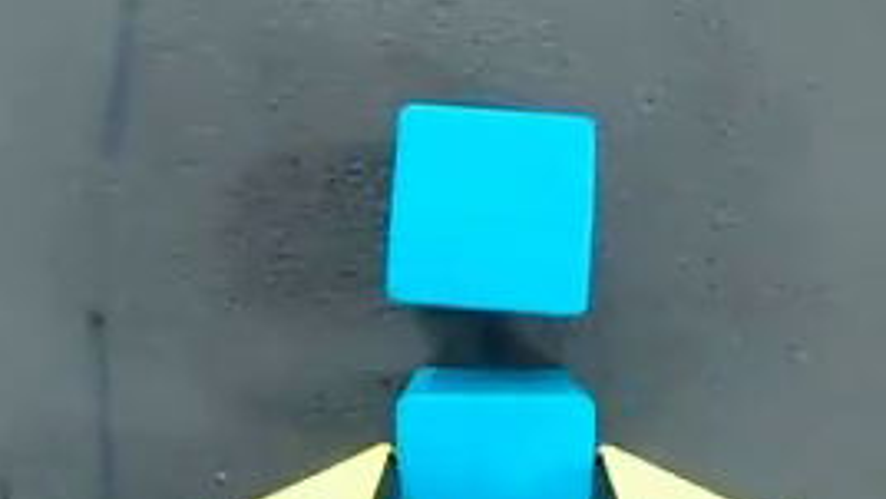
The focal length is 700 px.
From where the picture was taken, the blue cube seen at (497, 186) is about 103 millimetres away.
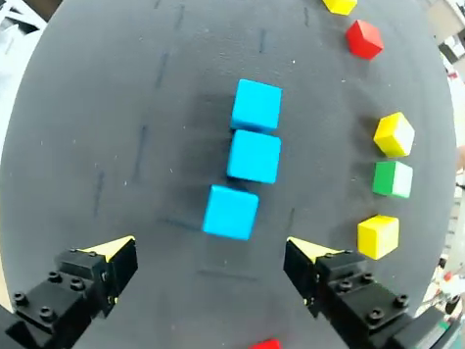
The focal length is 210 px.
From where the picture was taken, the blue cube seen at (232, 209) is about 127 millimetres away.
